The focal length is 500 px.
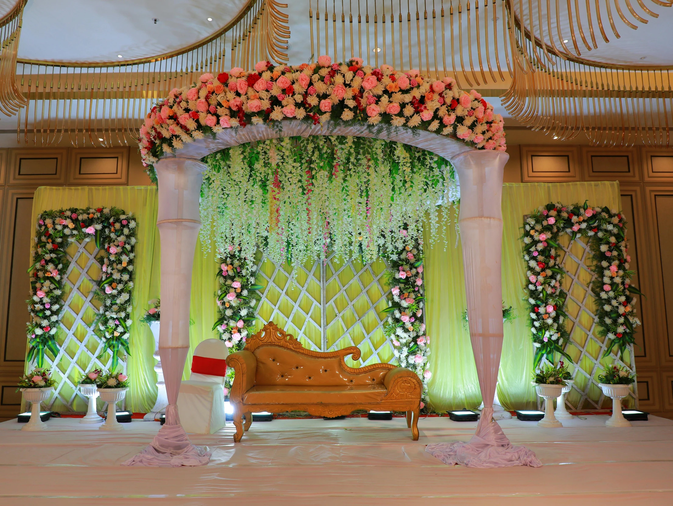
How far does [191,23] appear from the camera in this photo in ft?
13.2

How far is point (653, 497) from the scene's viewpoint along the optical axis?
259 cm

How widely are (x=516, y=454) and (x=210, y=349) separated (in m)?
3.00

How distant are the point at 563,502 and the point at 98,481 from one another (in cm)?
254

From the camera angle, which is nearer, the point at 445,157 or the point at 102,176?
the point at 445,157

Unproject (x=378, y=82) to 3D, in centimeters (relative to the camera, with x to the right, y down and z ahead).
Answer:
(25, -100, 295)

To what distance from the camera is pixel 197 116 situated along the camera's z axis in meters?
2.98

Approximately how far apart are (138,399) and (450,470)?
389 centimetres

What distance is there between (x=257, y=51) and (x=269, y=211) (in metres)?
1.16

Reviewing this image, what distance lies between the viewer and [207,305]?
5746 mm

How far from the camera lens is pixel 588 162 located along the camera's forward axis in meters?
6.10

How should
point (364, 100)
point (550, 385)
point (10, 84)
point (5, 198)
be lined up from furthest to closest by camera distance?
point (5, 198) → point (550, 385) → point (10, 84) → point (364, 100)

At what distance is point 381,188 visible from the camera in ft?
11.5

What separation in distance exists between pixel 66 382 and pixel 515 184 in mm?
5641

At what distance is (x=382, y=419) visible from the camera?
16.9ft

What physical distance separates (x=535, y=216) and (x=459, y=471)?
144 inches

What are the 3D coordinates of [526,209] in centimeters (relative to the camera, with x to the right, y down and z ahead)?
(224, -51, 595)

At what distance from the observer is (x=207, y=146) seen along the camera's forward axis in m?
3.15

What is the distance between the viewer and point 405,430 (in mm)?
4492

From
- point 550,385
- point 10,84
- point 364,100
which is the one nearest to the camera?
point 364,100

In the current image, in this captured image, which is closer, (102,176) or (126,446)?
(126,446)

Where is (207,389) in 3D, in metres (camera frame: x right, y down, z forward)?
(-1.16, 1.22, 4.52)

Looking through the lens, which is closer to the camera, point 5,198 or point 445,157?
point 445,157
